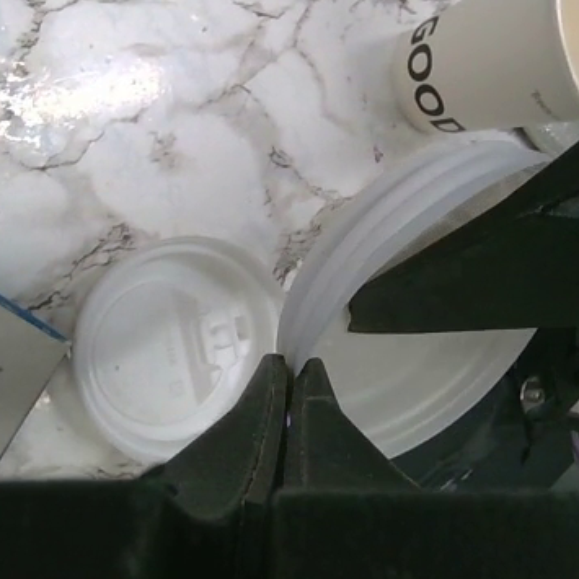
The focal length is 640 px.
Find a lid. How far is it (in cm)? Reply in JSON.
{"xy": [175, 331], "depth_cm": 26.9}
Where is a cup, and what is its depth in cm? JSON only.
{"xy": [543, 46], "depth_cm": 27.9}
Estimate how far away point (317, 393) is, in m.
0.117
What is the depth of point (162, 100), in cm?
27.0
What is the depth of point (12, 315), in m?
0.200
